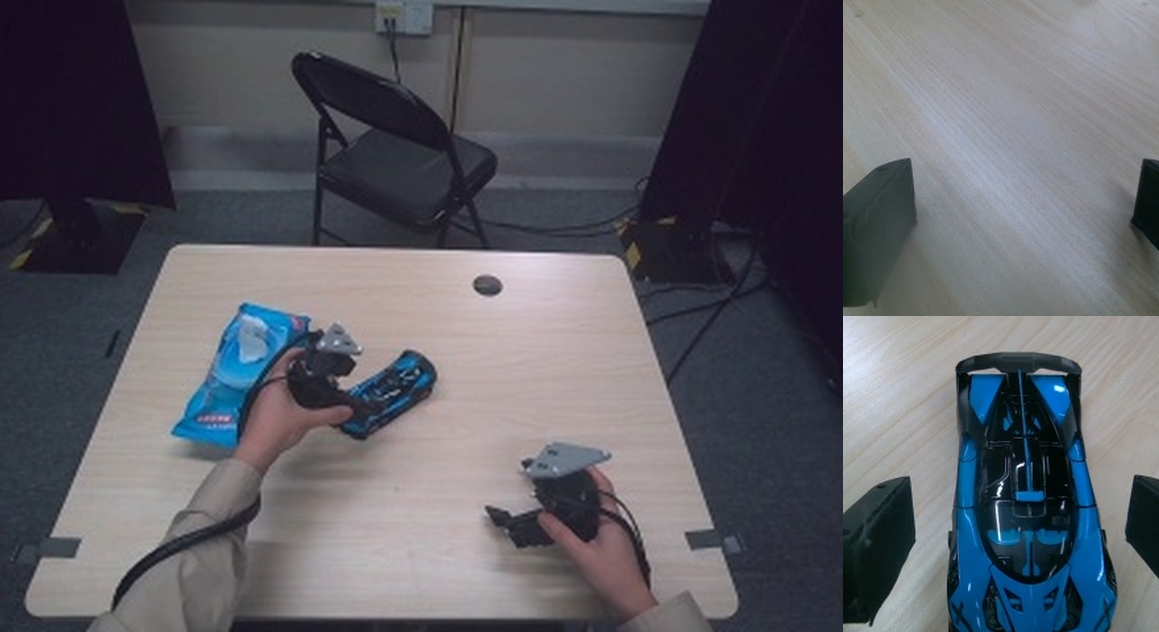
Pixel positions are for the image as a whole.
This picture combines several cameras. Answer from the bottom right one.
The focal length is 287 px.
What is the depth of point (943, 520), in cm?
14.6
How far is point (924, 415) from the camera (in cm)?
17.8
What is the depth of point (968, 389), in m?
0.143
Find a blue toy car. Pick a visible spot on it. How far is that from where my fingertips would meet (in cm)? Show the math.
Where the fingertips would meet: at (1017, 493), depth ≈ 11.4 cm
Blue toy car: at (1024, 514), depth ≈ 11.9 cm
Ahead = object depth − fingertip depth = 11.9 − 11.4 = 0.5 cm
Right of the fingertips ≈ 0.3 cm
Down from the fingertips ≈ 0.9 cm
Straight-line distance = √(ahead² + right² + down²) = √(0.5² + 0.3² + 0.9²) = 1.1 cm
